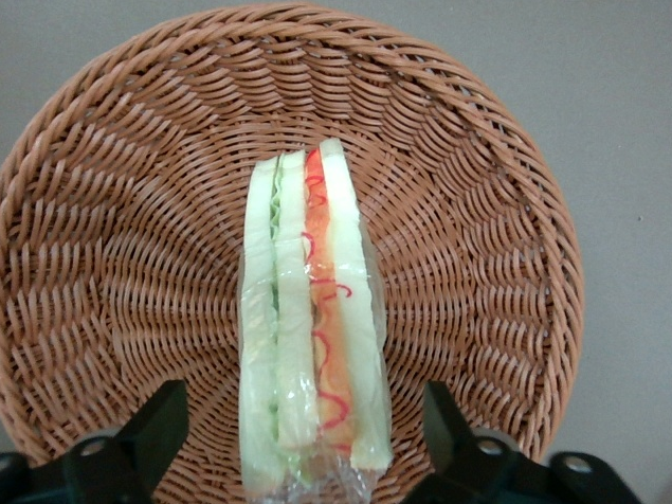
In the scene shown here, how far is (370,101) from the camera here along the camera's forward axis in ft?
0.674

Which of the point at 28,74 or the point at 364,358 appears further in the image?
the point at 28,74

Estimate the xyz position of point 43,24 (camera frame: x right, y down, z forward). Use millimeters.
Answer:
(-165, -128, 235)

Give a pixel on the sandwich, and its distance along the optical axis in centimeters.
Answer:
[310,327], 14.2 centimeters

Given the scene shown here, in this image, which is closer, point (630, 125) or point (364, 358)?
point (364, 358)

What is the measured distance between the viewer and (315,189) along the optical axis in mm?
175

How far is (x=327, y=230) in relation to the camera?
0.534ft

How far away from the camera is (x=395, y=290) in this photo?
0.233 metres

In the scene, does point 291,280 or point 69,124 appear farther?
point 69,124

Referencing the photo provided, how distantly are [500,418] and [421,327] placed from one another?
0.061 m

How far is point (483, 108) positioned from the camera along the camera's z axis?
182 mm

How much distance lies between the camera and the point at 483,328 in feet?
0.750

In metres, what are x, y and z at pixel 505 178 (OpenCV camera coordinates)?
(0.079, -0.034, 0.191)

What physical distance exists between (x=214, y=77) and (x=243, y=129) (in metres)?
0.033

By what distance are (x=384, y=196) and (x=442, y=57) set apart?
0.076m

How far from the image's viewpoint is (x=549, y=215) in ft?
0.610

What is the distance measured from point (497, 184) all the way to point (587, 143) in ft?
0.289

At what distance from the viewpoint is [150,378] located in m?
0.245
